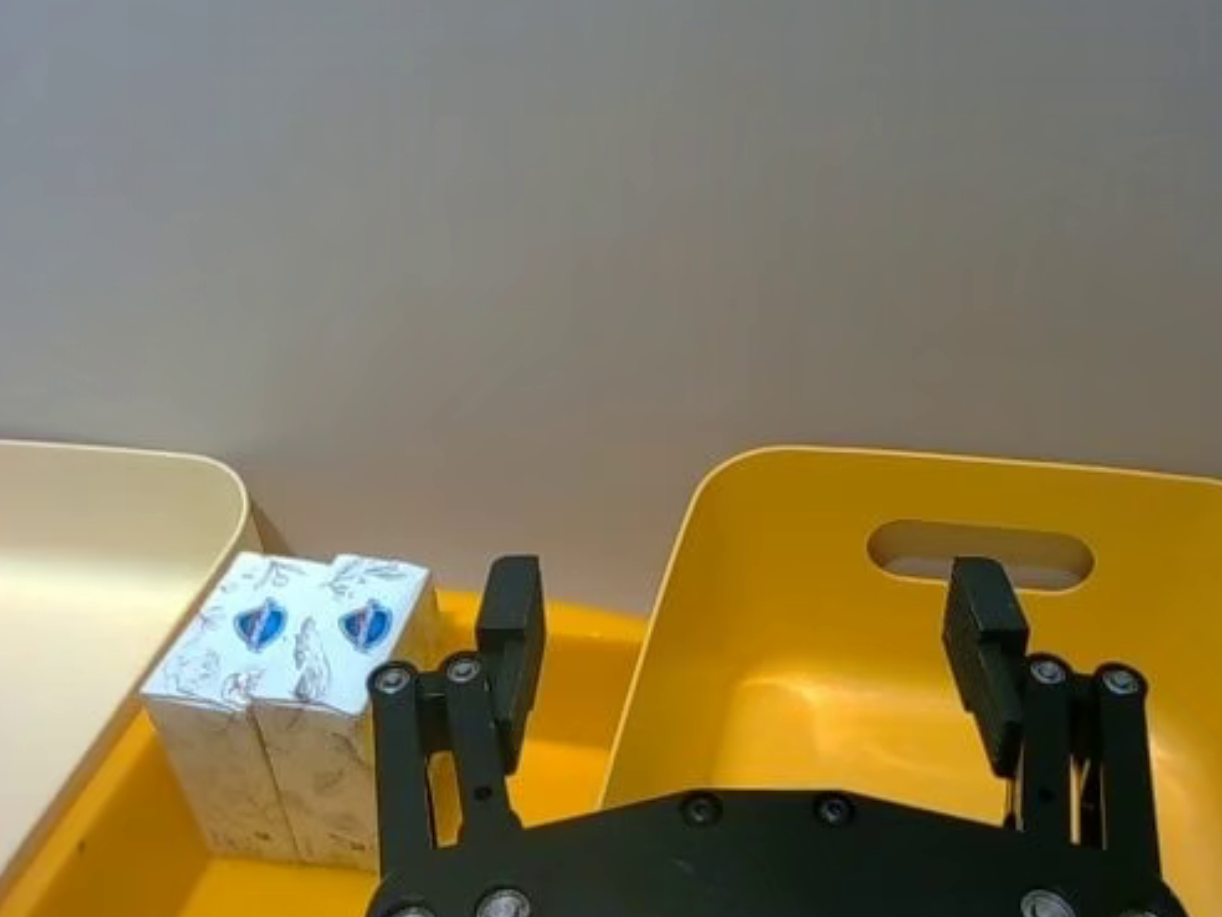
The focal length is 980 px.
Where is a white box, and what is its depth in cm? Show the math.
Location: (376, 610)
Edges: (295, 844), (380, 560)
Size in pixels = √((380 - 295)² + (844 - 560)²) = 296 px
Physical size ≈ 10.4 cm
Depth = focal length × physical size / size in pixels = 980 × 10.4 / 296 = 34.4 cm
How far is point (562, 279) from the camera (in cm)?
33.1
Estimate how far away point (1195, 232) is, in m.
0.276
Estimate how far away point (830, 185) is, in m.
0.291
